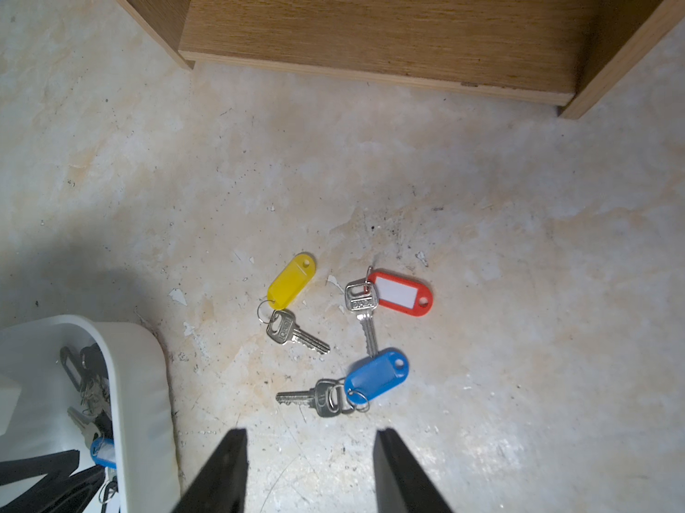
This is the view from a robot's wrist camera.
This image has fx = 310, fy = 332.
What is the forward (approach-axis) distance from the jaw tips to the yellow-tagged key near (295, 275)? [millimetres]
~155 millimetres
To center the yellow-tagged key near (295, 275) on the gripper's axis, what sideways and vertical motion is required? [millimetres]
left 3 millimetres and down 24 millimetres
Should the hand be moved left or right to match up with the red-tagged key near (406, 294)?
right
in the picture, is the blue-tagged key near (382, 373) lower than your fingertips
no
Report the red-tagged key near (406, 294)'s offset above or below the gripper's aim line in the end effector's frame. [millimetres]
down 24 millimetres
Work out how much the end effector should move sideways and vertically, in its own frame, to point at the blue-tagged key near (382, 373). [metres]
right 0.058 metres and down 0.071 metres
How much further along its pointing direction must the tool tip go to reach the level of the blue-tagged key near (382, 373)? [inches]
~4.1 inches
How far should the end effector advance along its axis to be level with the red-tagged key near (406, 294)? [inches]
~5.1 inches
